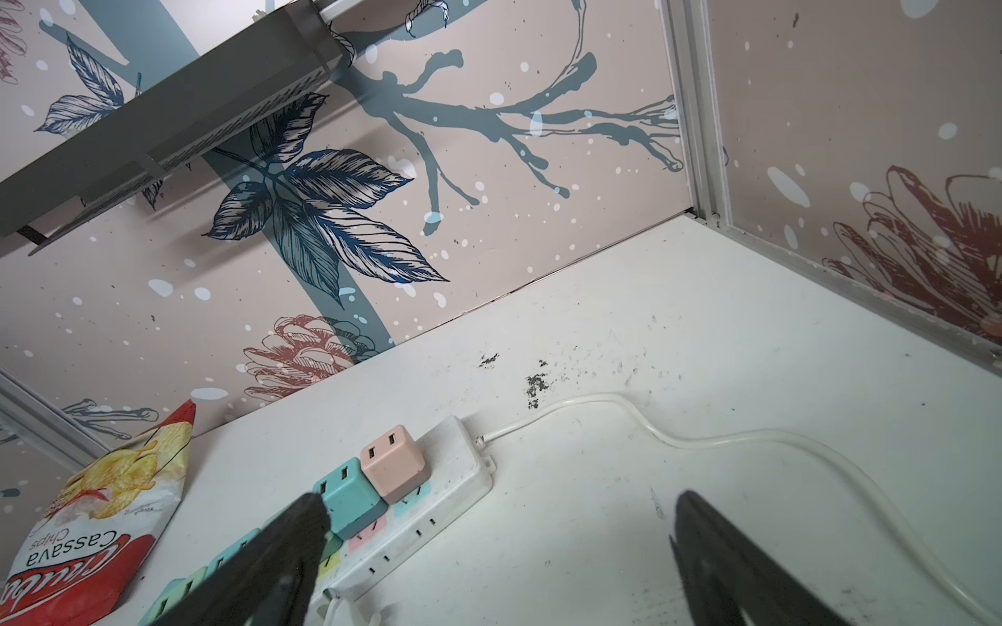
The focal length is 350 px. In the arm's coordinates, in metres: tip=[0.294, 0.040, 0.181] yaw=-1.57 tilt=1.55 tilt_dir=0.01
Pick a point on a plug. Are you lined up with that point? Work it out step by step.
Plug: pixel (394, 466)
Where the gripper would land if it went straight down: below the picture
Offset right in the picture ≈ -0.134 m
Offset up in the picture ≈ 0.135 m
Picture right, in the arm's axes = (cos(yaw), sin(yaw)) = (cos(-1.57), sin(-1.57)) = (0.001, -1.000)
Picture up, in the arm's axes = (-sin(yaw), cos(yaw)) = (1.000, 0.001)
Move = offset right * picture right + offset up * picture up = -0.134 * (0.001, -1.000) + 0.135 * (1.000, 0.001) = (0.135, 0.134) m
Goal = tip + move = (0.294, 0.040) + (0.135, 0.134) = (0.429, 0.174) m
Length of the move = sqrt(0.135^2 + 0.134^2) = 0.190 m
Lined up (within 0.02 m)? 0.190 >= 0.02, so no
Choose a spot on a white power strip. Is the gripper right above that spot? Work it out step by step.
White power strip: pixel (370, 555)
Where the gripper would land if it went straight down: below the picture
Offset right in the picture ≈ -0.167 m
Offset up in the picture ≈ 0.096 m
Picture right, in the arm's axes = (cos(yaw), sin(yaw)) = (cos(-1.57), sin(-1.57)) = (0.001, -1.000)
Picture up, in the arm's axes = (-sin(yaw), cos(yaw)) = (1.000, 0.001)
Move = offset right * picture right + offset up * picture up = -0.167 * (0.001, -1.000) + 0.096 * (1.000, 0.001) = (0.096, 0.167) m
Goal = tip + move = (0.294, 0.040) + (0.096, 0.167) = (0.390, 0.207) m
Length of the move = sqrt(0.096^2 + 0.167^2) = 0.193 m
Lined up (within 0.02 m)? 0.193 >= 0.02, so no
